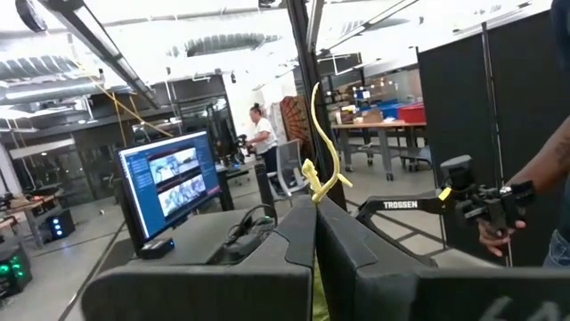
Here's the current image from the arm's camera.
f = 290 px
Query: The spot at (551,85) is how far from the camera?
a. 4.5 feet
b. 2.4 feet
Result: a.
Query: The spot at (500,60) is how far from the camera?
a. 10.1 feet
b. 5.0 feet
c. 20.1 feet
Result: b.
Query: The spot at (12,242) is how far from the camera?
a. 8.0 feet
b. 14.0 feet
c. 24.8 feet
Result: b.
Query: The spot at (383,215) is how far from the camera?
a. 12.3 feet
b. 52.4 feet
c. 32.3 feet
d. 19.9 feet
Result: a.
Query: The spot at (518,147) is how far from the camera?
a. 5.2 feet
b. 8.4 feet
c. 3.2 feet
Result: a.
